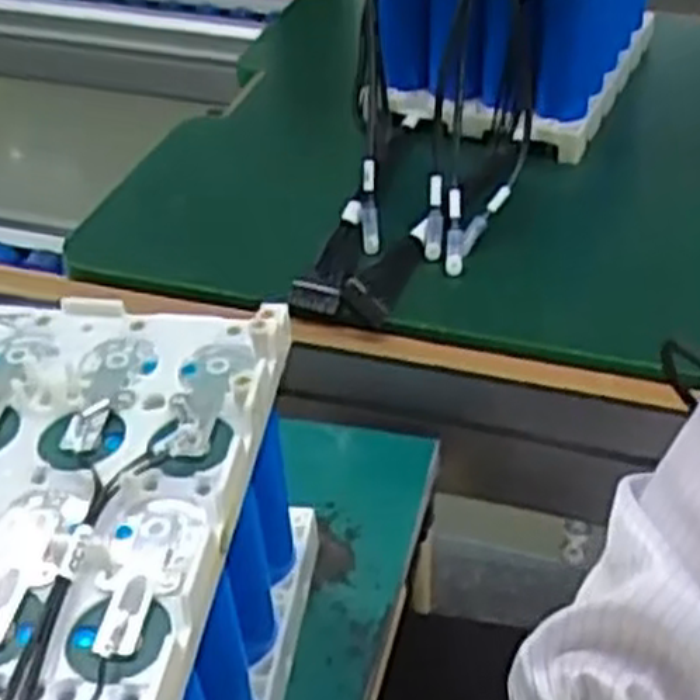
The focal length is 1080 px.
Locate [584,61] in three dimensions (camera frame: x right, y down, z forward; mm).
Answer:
(186, -230, 836)

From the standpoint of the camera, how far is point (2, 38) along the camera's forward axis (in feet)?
3.685

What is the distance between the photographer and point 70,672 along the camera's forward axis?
34.8 centimetres

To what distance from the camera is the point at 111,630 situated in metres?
0.358

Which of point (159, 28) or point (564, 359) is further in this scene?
point (159, 28)

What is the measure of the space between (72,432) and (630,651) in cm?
22.0

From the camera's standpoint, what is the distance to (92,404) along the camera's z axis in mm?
438

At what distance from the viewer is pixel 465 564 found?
39.79 inches

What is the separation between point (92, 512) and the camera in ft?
1.291

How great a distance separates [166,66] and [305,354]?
54.0 centimetres

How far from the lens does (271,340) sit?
45.1 cm

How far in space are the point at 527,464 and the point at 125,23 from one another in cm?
64.3

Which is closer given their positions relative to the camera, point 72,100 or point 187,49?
point 187,49

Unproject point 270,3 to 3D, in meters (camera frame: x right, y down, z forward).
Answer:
(-0.081, -0.356, 1.102)

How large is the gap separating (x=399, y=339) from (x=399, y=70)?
27.0 cm

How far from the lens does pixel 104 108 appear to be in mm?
1188

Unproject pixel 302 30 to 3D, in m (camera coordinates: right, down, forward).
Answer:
(-0.045, -0.305, 1.021)

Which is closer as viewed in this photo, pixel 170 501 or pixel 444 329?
pixel 170 501

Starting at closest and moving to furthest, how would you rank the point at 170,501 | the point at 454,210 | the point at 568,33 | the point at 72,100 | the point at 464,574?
the point at 170,501
the point at 454,210
the point at 568,33
the point at 464,574
the point at 72,100

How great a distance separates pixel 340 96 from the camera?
2.994 feet

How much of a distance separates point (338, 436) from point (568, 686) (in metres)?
0.301

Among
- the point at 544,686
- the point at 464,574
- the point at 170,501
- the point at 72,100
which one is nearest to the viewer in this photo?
the point at 544,686

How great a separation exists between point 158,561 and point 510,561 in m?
0.683
